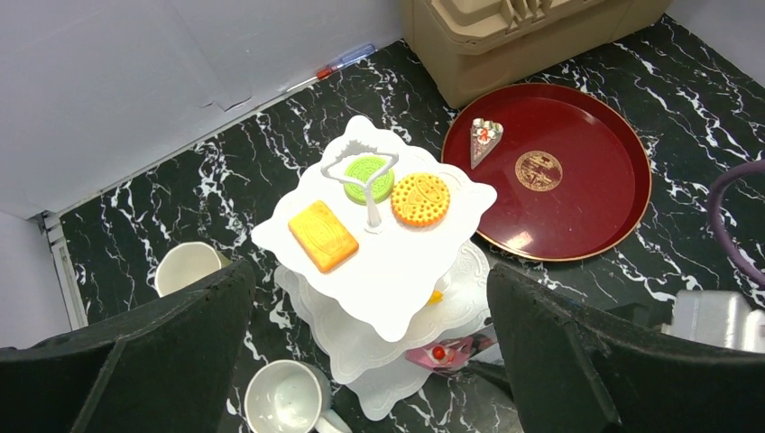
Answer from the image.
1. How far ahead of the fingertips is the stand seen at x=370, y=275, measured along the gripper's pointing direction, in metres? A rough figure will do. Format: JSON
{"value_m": 0.08}
